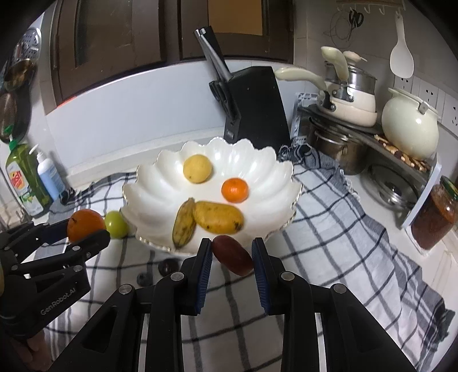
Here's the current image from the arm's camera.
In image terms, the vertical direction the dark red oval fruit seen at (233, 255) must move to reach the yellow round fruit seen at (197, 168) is up.
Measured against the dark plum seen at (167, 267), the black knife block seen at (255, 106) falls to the right in the image.
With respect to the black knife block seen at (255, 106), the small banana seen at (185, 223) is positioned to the left in the frame.
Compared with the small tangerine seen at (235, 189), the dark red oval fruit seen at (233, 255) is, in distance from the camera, closer.
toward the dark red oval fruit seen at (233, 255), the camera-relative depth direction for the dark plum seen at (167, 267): closer
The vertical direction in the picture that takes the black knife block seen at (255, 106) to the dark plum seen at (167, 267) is down.
